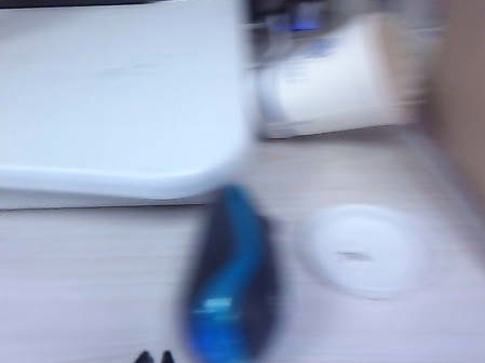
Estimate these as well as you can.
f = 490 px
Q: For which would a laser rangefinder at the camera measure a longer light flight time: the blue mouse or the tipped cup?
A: The tipped cup
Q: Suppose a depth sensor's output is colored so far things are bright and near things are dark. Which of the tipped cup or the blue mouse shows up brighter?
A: The tipped cup
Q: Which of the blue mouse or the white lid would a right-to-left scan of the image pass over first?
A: The white lid
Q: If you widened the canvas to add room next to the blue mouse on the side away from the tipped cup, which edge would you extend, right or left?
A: Left
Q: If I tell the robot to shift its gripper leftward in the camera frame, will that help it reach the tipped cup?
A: No
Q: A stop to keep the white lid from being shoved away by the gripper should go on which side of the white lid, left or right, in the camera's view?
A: Right
